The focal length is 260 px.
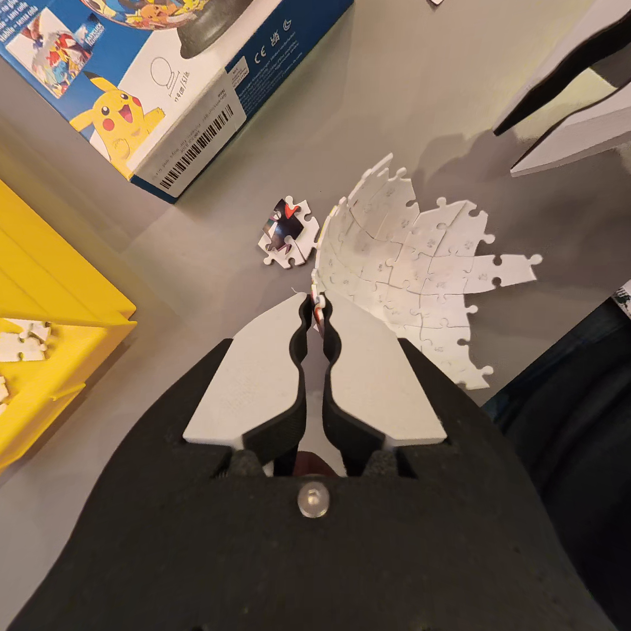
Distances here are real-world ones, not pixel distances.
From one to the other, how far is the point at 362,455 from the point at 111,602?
5.2cm

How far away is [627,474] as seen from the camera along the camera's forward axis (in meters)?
0.162

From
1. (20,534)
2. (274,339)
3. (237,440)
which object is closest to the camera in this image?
(237,440)

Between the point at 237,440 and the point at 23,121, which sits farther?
the point at 23,121

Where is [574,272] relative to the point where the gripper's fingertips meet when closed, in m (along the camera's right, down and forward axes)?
(0.191, -0.021, 0.053)

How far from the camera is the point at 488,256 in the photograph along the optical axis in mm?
169

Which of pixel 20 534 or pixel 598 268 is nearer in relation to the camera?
pixel 598 268

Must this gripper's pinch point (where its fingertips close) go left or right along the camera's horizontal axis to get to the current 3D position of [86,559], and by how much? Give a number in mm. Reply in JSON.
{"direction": "left", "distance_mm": 39}

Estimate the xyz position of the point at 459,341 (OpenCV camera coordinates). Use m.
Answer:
(0.097, 0.017, 0.178)

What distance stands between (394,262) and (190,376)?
5.61 inches

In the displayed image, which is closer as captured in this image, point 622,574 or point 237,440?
point 237,440

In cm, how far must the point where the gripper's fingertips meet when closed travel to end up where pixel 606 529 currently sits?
22.0

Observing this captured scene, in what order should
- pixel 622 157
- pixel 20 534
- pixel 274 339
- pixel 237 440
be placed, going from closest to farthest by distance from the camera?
pixel 237 440 → pixel 274 339 → pixel 622 157 → pixel 20 534

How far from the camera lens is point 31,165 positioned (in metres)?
0.198

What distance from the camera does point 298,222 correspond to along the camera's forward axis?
191 mm

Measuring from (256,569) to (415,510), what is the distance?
0.028 meters

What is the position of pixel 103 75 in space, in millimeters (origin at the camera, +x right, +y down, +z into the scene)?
(-116, -131, 145)

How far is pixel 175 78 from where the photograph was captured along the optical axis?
0.475ft

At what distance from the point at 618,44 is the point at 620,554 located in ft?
0.833

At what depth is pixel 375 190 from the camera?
0.141m

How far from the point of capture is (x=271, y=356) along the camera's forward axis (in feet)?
0.284

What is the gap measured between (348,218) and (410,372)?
93 mm

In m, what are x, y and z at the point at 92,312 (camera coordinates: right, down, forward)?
(-0.132, -0.002, 0.156)

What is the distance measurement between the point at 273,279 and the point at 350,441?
0.153 metres

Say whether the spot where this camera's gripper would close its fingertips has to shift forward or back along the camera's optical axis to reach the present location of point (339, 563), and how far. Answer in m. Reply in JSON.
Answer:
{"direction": "back", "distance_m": 0.101}

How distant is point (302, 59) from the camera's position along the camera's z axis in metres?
0.185

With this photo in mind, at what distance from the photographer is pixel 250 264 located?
20.3cm
